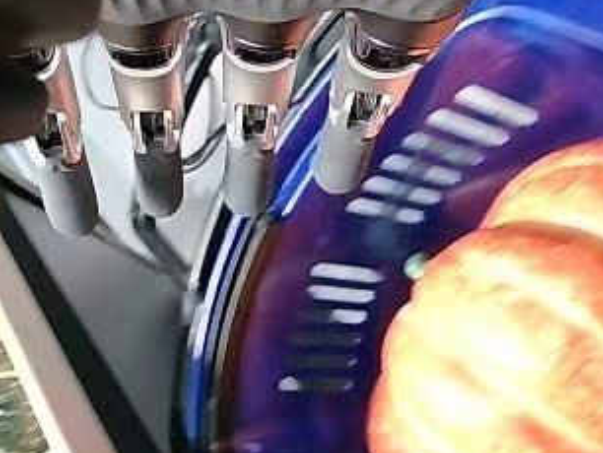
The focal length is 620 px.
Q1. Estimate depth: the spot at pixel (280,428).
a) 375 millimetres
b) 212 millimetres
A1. a

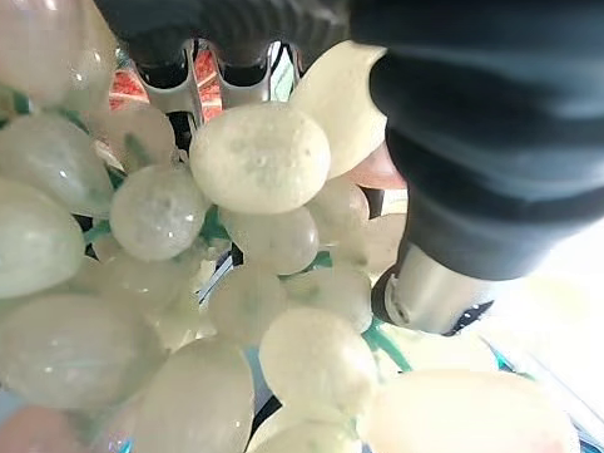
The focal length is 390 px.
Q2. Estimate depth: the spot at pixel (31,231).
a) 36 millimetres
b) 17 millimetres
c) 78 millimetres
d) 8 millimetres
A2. c

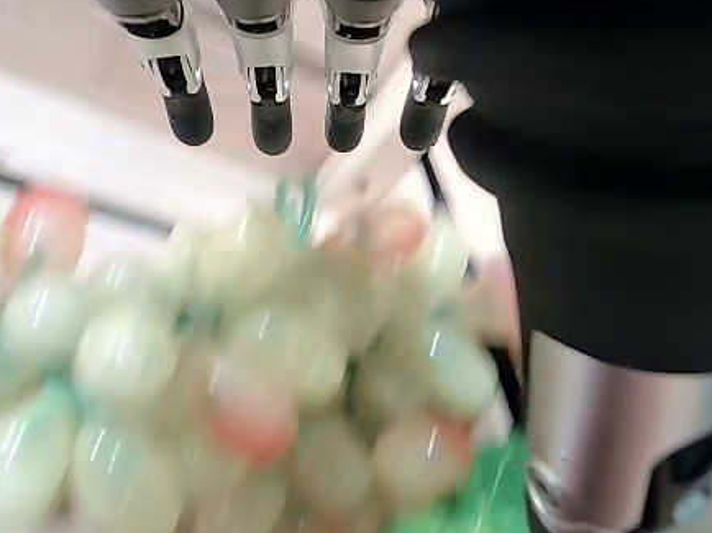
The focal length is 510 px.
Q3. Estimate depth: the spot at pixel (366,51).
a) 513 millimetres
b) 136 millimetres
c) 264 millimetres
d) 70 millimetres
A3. b

